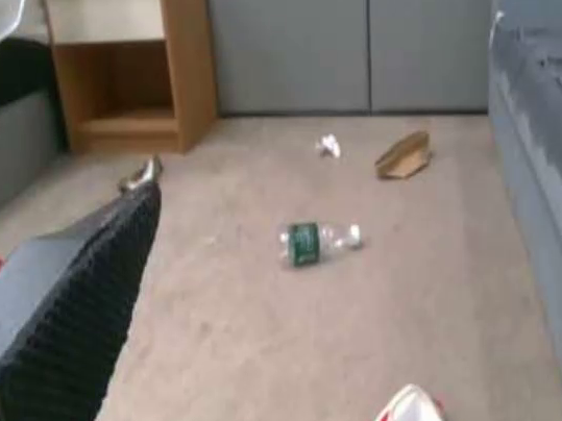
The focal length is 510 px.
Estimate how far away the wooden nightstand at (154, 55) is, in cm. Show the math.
True span ≈ 48.9 cm
Opposite edges: (55, 67), (211, 49)
Span in pixels = √((211 − 55)² + (67 − 49)²) = 157 px
Distance from the camera = focal length × true span / span in pixels = 510 × 48.9 / 157 = 158.8 cm
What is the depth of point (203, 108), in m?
1.788
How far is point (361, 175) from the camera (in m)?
1.439
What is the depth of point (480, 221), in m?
1.193
